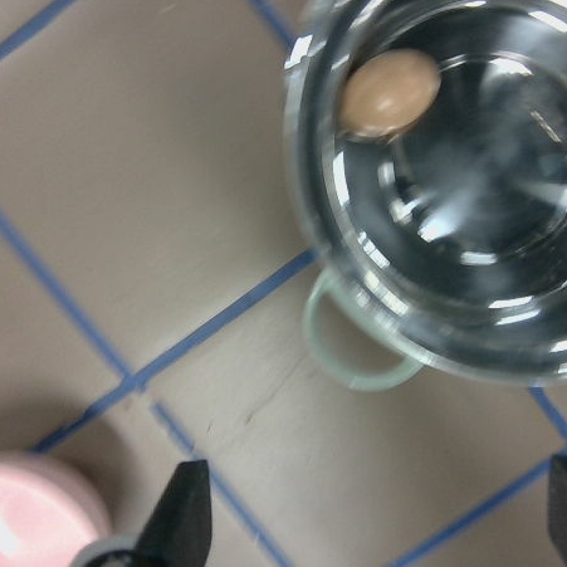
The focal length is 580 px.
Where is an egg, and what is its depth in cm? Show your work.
Position in the image: (392, 89)
Edges: (350, 131), (426, 55)
Apparent size = √((426 - 350)² + (131 - 55)²) = 107 px
Physical size ≈ 6.4 cm
Depth = focal length × physical size / apparent size = 580 × 6.4 / 107 = 34.7 cm
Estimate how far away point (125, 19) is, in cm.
39.9
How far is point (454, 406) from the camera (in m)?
0.437
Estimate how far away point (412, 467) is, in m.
0.442
